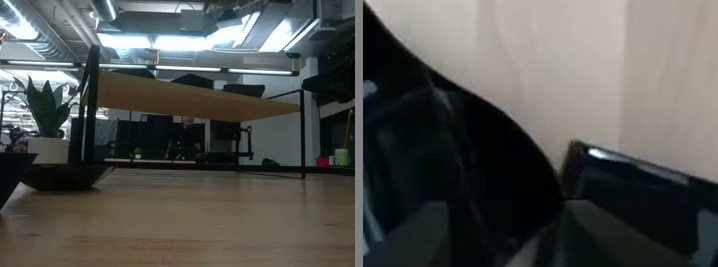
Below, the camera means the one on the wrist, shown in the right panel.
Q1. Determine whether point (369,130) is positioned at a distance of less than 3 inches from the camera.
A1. no

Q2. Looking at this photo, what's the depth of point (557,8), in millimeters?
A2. approximately 195 millimeters

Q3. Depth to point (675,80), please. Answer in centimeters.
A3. approximately 19.8 centimeters

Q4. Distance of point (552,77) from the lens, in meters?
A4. approximately 0.195 meters

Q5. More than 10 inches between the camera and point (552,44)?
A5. no

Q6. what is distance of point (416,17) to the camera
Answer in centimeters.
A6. approximately 19.1 centimeters

